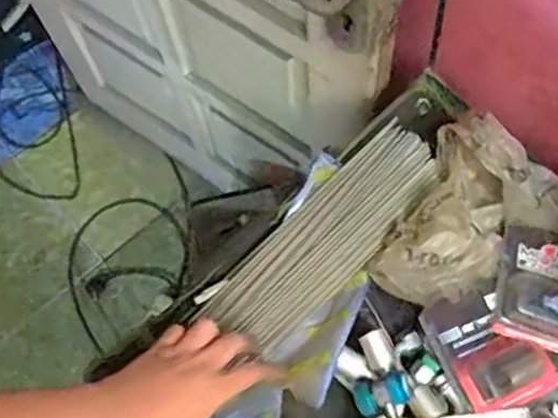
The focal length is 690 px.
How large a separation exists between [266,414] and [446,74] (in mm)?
439

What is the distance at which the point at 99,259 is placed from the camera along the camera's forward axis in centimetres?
155.7

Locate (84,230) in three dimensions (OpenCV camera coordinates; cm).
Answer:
(-43.5, 4.9, 158.5)

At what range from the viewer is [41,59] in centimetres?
175.0

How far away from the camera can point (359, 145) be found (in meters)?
0.768

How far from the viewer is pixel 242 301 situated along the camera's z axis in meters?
0.703

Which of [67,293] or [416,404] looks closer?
[416,404]

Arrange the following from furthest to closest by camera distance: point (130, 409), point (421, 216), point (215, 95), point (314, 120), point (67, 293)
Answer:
point (67, 293) → point (215, 95) → point (314, 120) → point (421, 216) → point (130, 409)

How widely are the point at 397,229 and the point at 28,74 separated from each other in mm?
1310

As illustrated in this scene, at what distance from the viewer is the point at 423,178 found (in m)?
0.754

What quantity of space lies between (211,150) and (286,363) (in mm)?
785

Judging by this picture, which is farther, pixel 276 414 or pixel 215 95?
pixel 215 95

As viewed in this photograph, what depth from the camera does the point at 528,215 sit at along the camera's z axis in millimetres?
724

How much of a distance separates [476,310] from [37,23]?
137.6 centimetres

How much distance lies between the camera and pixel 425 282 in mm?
697

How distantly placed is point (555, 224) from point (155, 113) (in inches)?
37.17

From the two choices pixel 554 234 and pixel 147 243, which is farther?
pixel 147 243

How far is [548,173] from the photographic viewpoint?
73.1 centimetres

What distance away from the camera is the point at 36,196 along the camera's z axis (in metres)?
1.631

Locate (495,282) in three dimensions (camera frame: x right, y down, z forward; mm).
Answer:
(222, 75, 698)

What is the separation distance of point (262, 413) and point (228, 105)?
0.683 m

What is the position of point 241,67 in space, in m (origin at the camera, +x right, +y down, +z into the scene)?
(-0.057, -0.217, 1.071)

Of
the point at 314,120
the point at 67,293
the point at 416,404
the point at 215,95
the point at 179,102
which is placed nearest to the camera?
the point at 416,404
